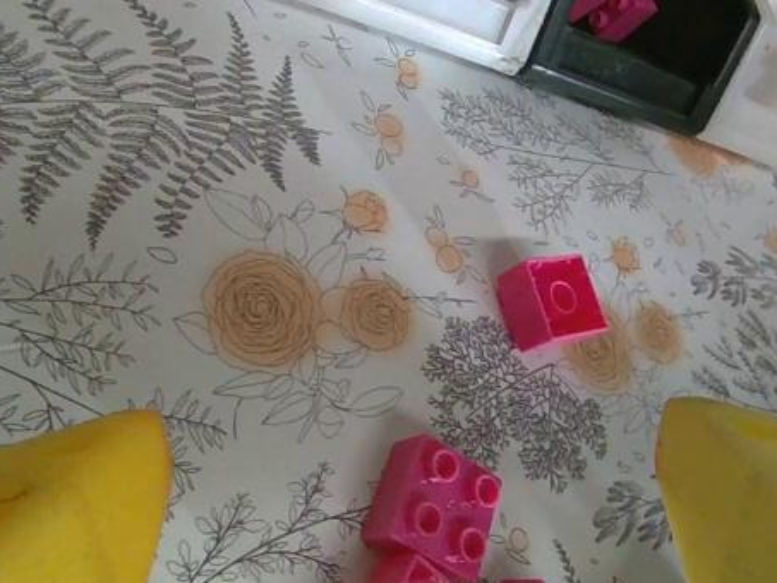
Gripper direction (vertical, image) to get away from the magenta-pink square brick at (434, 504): up.
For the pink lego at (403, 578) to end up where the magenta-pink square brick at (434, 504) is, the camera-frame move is 0.4 inches to the right, 0.5 inches up and 0.5 inches forward.
